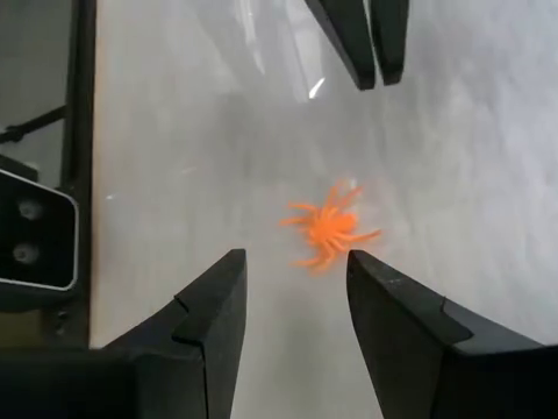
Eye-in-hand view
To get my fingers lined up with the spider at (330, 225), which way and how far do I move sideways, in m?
right by 0.011 metres
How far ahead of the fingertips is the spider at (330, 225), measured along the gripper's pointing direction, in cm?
2.9 centimetres
